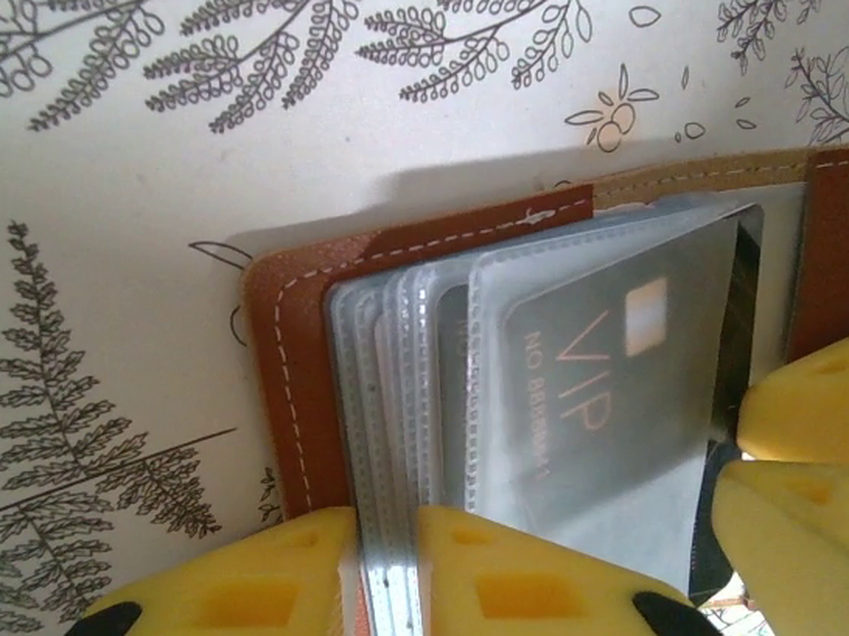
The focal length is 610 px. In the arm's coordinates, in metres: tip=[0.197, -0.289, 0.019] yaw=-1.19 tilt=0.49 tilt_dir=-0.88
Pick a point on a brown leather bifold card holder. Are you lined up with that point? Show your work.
Brown leather bifold card holder: at (282, 387)
Going straight down, the gripper lands at: (385, 532)
Offset right in the picture ≈ -0.014 m
Offset up in the picture ≈ 0.026 m
Picture right, in the arm's axes = (cos(yaw), sin(yaw)) = (cos(-1.19), sin(-1.19)) = (0.372, -0.928)
Picture up, in the arm's axes = (-sin(yaw), cos(yaw)) = (0.928, 0.372)
Move = offset right * picture right + offset up * picture up = -0.014 * (0.372, -0.928) + 0.026 * (0.928, 0.372) = (0.019, 0.023) m
New position = tip + move = (0.197, -0.289) + (0.019, 0.023) = (0.216, -0.266) m
Distance to move = sqrt(0.019^2 + 0.023^2) = 0.030 m
Lined up (within 0.02 m)? 0.030 >= 0.02, so no
